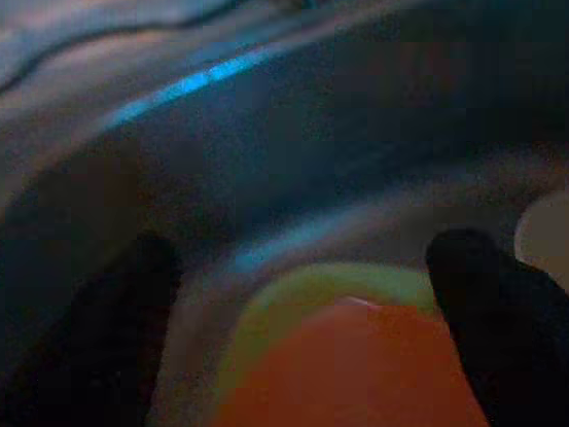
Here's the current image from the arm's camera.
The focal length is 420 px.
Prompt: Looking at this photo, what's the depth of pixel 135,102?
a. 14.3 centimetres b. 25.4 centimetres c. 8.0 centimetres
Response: b

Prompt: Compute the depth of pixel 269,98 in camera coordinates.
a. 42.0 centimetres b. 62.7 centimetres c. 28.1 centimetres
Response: c

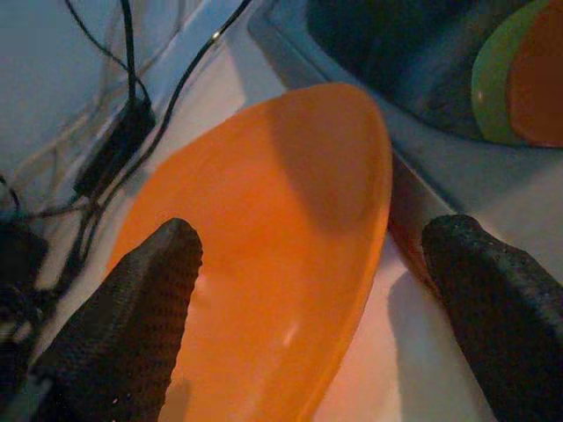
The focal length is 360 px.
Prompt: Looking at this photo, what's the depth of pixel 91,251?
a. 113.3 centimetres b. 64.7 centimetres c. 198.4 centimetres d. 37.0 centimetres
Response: d

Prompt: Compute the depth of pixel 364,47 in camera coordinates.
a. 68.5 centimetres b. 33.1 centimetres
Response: b

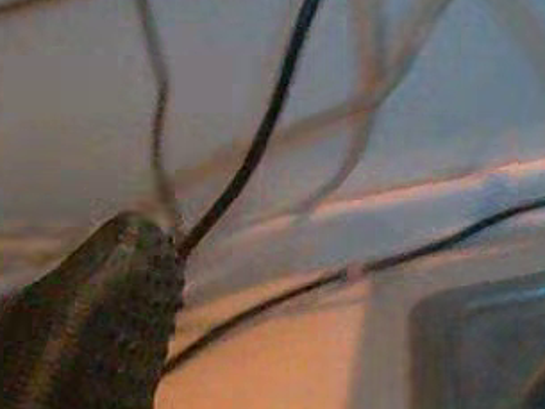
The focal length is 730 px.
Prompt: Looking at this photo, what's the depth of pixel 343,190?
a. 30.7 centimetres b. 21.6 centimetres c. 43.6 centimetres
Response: c

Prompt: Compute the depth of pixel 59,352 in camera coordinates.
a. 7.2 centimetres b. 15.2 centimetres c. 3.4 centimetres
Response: a

